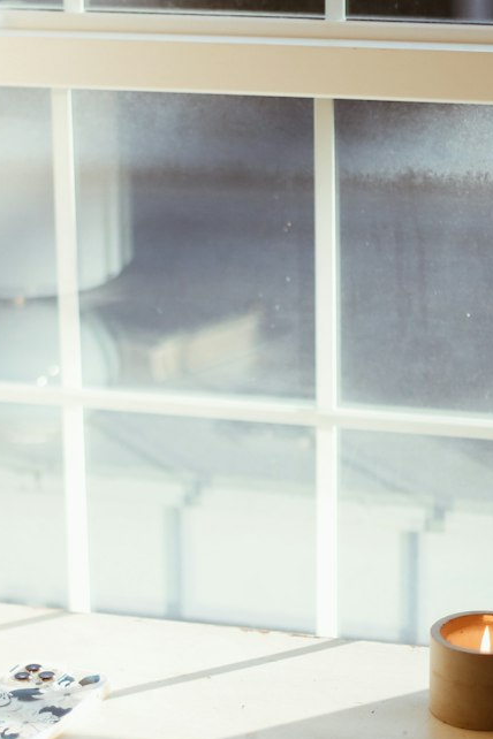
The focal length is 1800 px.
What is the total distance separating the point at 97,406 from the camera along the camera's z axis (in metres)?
2.07

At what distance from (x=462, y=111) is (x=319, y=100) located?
15 centimetres

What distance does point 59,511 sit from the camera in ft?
6.98

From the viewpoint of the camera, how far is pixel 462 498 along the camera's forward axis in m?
2.00

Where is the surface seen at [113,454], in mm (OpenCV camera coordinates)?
(-155, 99, 2097)

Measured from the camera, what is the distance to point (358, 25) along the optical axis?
1882 mm

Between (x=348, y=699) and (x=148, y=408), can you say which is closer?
(x=348, y=699)

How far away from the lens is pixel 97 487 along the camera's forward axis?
2110mm

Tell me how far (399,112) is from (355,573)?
523 mm

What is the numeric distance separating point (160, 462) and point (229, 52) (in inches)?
19.1

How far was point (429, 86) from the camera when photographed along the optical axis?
1849 mm

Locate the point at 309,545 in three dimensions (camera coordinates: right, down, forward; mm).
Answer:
(72, 200, 2057)

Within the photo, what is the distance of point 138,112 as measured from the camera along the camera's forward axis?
197cm

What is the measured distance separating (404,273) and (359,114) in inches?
7.0

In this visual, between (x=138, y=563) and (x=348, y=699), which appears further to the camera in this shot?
(x=138, y=563)

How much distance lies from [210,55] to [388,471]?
0.50 meters

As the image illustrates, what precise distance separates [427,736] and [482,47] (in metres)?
0.71

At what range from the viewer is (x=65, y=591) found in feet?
7.02

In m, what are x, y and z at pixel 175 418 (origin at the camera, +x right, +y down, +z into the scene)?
(-0.08, 0.06, 2.07)

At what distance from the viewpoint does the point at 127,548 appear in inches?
83.2

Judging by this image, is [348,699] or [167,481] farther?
[167,481]
